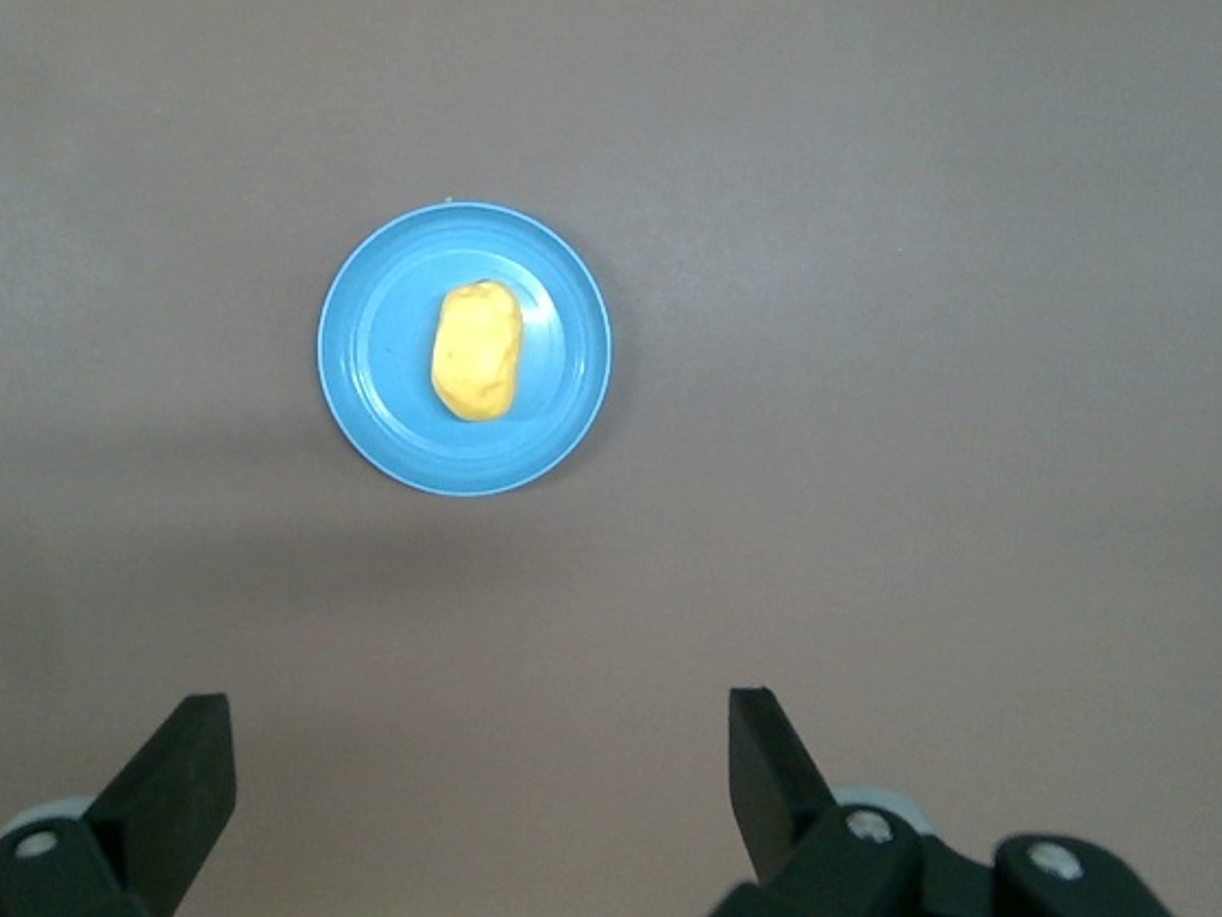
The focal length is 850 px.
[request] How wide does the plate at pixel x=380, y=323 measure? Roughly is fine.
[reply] Maybe 20 cm.
